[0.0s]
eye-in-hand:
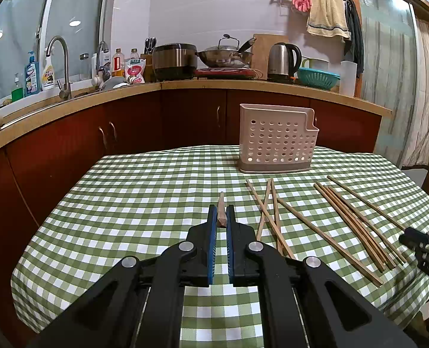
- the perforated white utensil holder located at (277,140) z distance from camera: 369 mm
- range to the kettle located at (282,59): 755 mm
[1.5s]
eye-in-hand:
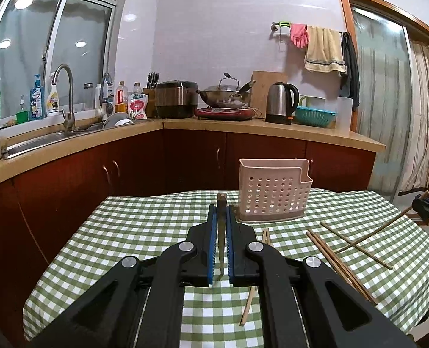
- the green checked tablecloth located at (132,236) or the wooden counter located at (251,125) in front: the green checked tablecloth
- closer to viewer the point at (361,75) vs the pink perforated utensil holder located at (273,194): the pink perforated utensil holder located at (273,194)
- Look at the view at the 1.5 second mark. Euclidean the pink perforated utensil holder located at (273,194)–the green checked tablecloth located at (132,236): 338 mm
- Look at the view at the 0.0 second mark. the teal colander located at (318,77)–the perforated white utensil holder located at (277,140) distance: 760 mm
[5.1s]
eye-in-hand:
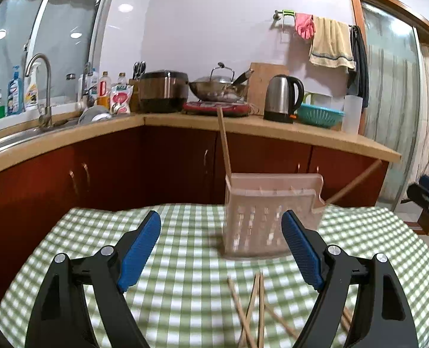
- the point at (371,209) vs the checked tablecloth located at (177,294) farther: the point at (371,209)
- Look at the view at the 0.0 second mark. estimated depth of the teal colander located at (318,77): 791 mm
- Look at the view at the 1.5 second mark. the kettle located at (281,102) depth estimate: 877 mm
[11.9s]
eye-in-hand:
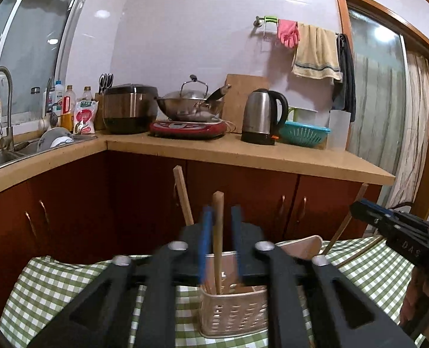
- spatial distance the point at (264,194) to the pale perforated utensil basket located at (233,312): 436 mm
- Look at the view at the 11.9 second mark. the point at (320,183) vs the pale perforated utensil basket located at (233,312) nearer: the pale perforated utensil basket located at (233,312)
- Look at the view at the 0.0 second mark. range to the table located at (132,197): 333 mm
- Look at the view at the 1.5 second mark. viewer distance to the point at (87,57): 959 mm
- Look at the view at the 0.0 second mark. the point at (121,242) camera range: 232 mm
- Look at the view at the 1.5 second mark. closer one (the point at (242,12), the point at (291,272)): the point at (291,272)
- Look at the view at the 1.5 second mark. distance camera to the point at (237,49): 1158 mm
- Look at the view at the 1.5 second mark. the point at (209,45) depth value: 1214 mm
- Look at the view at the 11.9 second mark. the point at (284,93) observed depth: 953 mm
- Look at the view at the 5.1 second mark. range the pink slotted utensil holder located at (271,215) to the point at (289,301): 149 mm
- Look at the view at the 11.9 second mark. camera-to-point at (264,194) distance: 572 mm
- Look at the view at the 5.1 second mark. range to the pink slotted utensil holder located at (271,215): 265 mm
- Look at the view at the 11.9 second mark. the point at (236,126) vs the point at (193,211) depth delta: 368 mm
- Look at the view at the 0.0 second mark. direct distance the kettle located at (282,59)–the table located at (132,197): 913 mm
